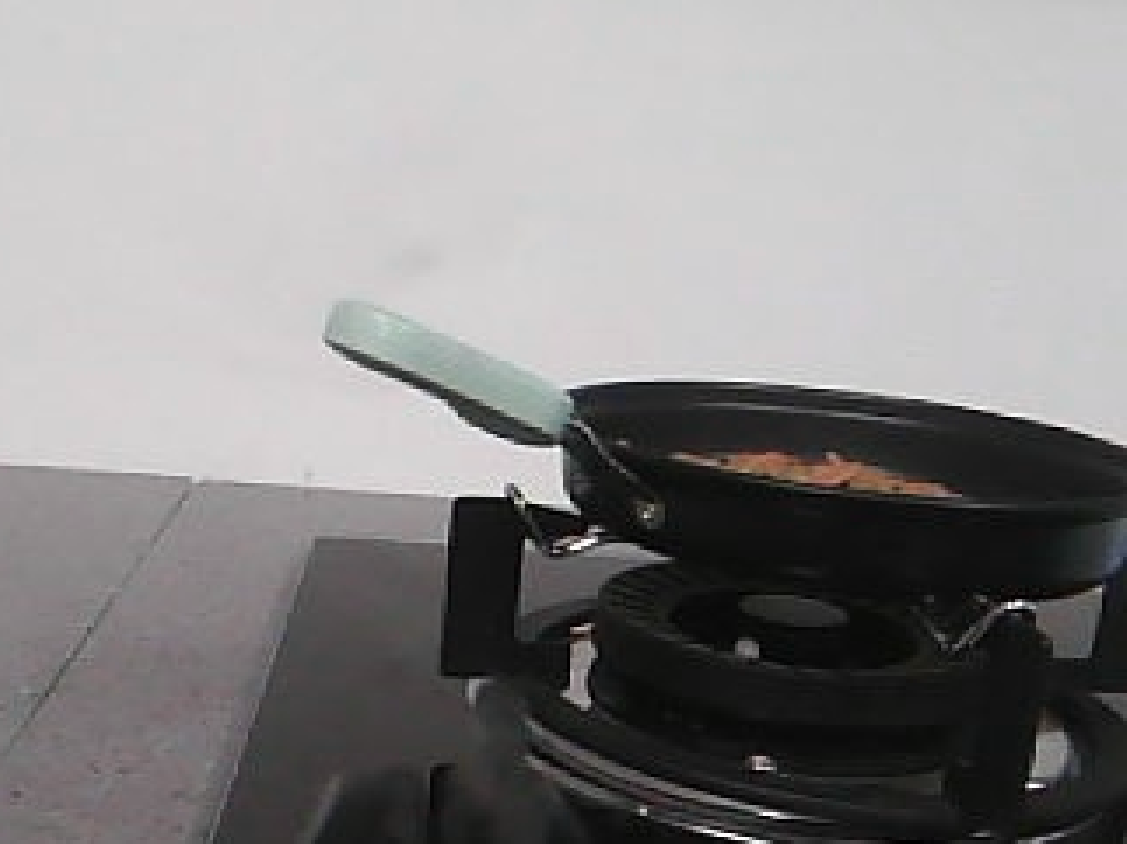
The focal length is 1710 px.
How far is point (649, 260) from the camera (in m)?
0.729
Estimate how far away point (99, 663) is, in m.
0.517
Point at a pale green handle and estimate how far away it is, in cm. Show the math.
Pixel: (449, 372)
Edge pixels: (329, 312), (564, 430)
Size in the image = √((564 − 329)² + (430 − 312)²) = 263 px
Physical size ≈ 6.1 cm
Distance = focal length × physical size / size in the image = 1710 × 6.1 / 263 = 39.7 cm
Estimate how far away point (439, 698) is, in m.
0.502
